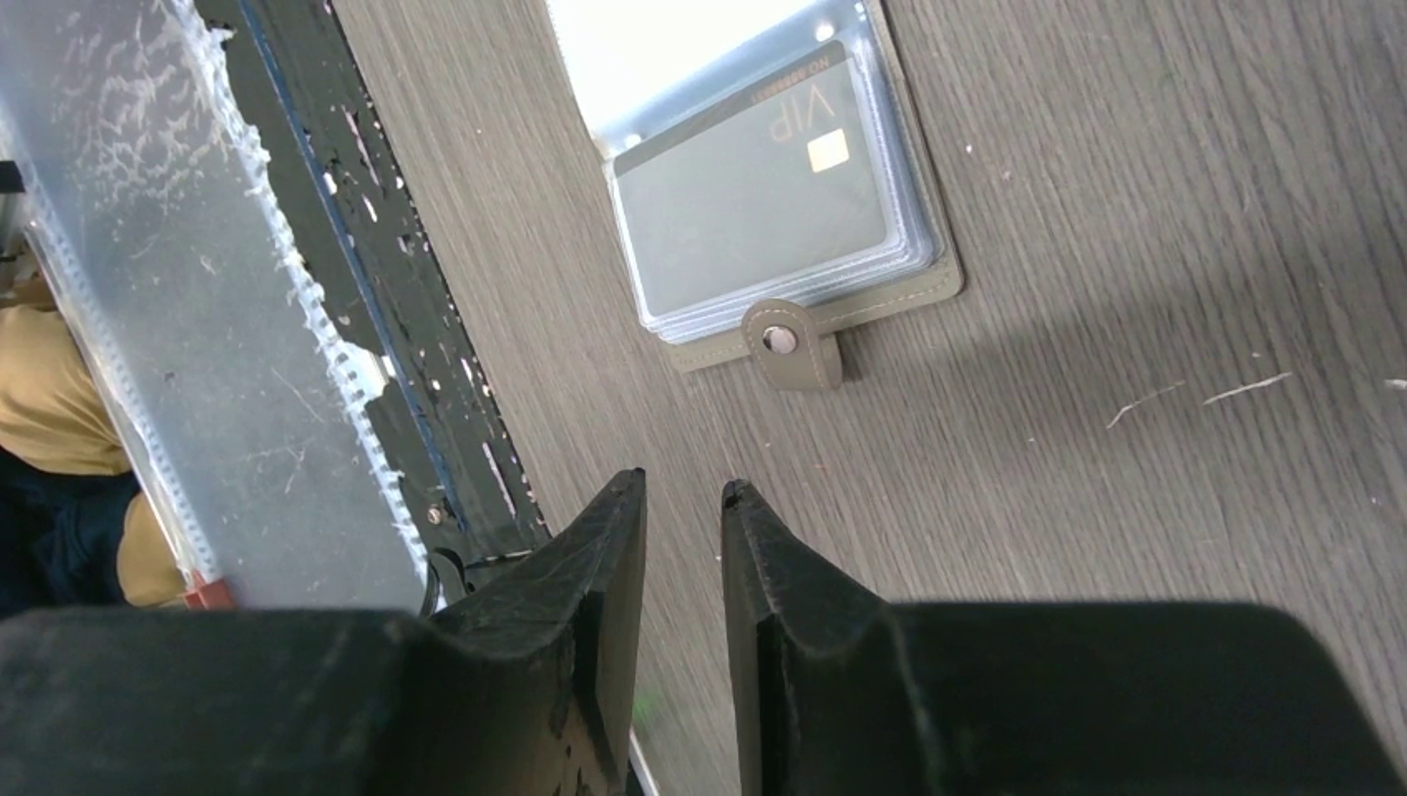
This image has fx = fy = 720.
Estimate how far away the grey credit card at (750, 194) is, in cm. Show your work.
Real size ≈ 5.3 cm
Edges: (721, 101), (777, 278)
Size in the image = √((777 − 721)² + (278 − 101)²) = 186 px
Distance = focal length × real size ÷ size in the image = 720 × 5.3 ÷ 186 = 20.5 cm
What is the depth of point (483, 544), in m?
0.36
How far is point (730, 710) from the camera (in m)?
0.30
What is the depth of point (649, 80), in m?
0.22
